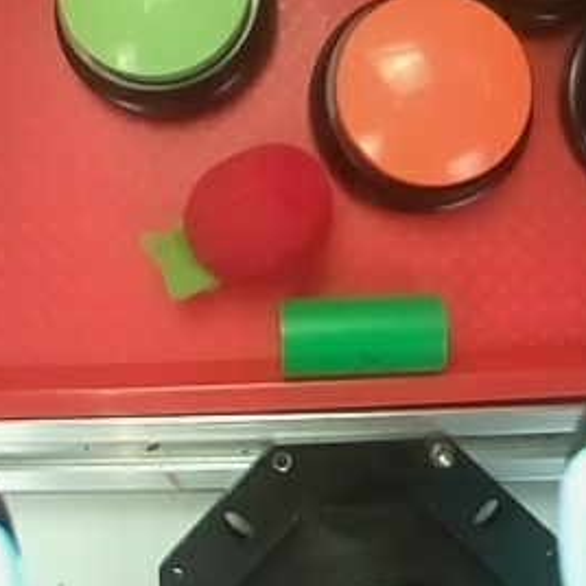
Which way, right or left in the camera view, would the orange button @ 425,95 need to slide to close the horizontal gap with the toy?
Answer: Left.
From the viewpoint of someone facing the lens, which side is the orange button @ 425,95 on when compared to the toy, left or right?
Answer: Left.
